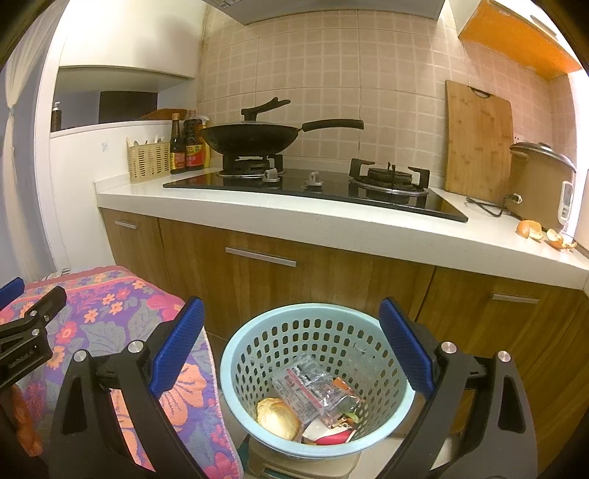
Along the viewing direction, how far away is the point at (366, 241)? Use cm.
31.2
I want to know how far the point at (136, 128) is from the camera. Use cm.
67.1
Need the farther of the point at (226, 191) and the point at (405, 297) from the camera.
point at (226, 191)
Is the point at (425, 381) at less than 2.4 cm from the camera?
no
Looking at this photo, what's the depth of the point at (146, 191)? Use cm.
51.8
What is the true 3D distance from the point at (302, 325) to the point at (366, 241)? Use cm.
19.4
The point at (425, 381) from the point at (136, 128), distance? Use cm.
104.1
